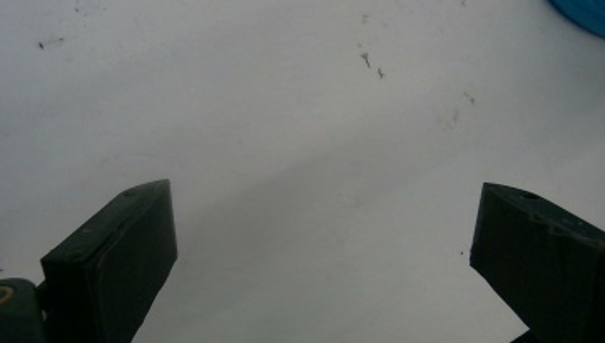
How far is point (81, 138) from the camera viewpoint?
144mm

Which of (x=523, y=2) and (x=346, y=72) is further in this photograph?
(x=523, y=2)

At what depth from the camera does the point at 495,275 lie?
0.283ft

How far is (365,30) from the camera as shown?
0.181m

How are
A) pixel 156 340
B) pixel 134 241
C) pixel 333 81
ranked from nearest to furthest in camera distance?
1. pixel 134 241
2. pixel 156 340
3. pixel 333 81

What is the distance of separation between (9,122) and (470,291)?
222 millimetres

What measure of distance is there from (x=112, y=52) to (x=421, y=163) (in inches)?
5.96

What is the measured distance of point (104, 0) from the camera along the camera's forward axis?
15.0cm

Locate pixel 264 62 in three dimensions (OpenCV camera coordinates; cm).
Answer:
(-1.8, -5.0, 16.6)

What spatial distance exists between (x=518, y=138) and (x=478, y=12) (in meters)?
0.071

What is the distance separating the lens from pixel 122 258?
0.227 feet

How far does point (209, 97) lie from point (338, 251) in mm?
91

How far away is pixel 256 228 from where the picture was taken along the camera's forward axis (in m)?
0.160

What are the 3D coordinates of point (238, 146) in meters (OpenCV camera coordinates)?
(-0.029, -0.011, 0.160)

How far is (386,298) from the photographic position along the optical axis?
0.174 metres

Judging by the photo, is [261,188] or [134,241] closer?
[134,241]

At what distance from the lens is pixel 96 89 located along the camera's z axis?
147 mm

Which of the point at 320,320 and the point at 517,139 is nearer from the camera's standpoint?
the point at 320,320

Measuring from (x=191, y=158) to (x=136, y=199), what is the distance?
0.074 meters

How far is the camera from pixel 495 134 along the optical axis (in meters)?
0.196

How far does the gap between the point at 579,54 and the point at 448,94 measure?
0.090m

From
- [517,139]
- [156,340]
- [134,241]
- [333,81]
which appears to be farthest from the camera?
[517,139]

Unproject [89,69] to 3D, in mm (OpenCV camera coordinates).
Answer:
(-89, -43, 147)
